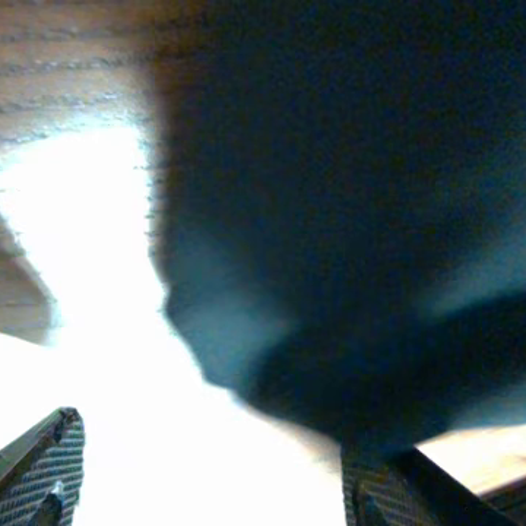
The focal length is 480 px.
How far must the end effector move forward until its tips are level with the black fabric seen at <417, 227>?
26 mm
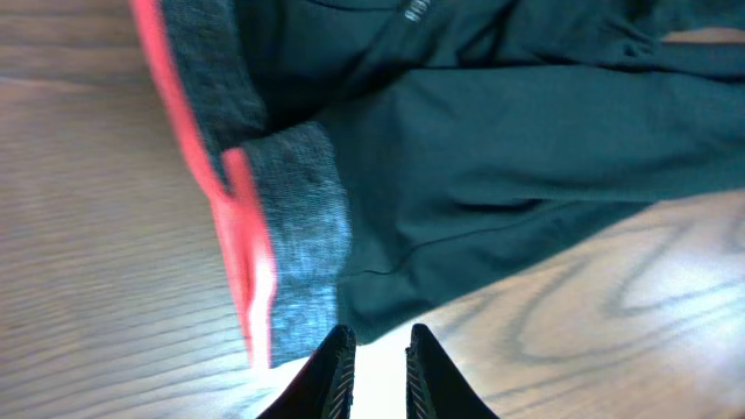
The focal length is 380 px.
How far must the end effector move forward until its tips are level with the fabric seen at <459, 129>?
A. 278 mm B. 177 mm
B
